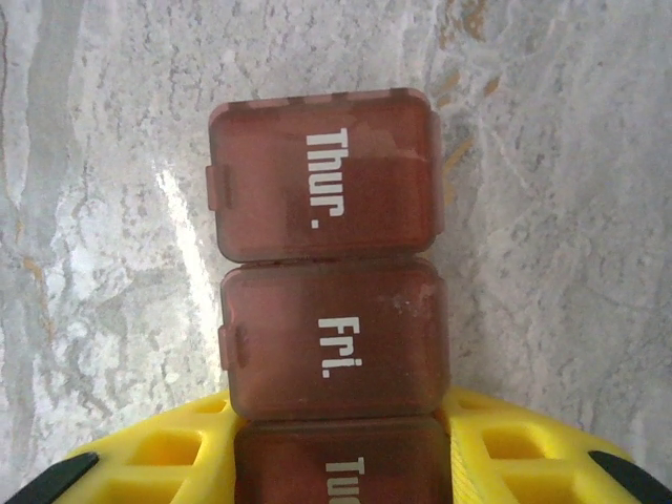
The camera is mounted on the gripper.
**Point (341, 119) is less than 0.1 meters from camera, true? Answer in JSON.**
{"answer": true}

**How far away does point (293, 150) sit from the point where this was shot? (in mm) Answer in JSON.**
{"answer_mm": 70}

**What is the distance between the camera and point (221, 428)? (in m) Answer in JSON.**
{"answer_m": 0.072}

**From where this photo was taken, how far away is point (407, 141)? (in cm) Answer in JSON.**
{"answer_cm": 6.9}

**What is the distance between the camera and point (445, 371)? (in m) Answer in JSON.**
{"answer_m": 0.073}

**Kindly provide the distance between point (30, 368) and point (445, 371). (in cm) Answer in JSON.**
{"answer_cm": 10.1}

